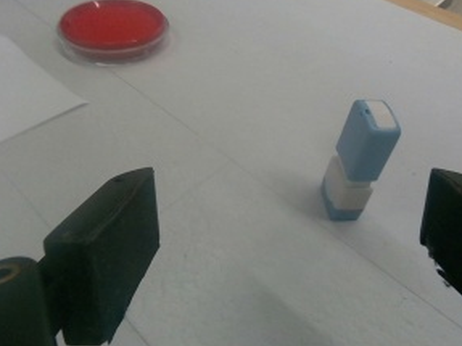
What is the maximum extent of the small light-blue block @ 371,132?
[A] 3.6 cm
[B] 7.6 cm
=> [A] 3.6 cm
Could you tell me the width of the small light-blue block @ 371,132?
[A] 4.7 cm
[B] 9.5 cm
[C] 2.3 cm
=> [C] 2.3 cm
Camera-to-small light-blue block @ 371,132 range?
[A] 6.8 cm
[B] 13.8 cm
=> [B] 13.8 cm
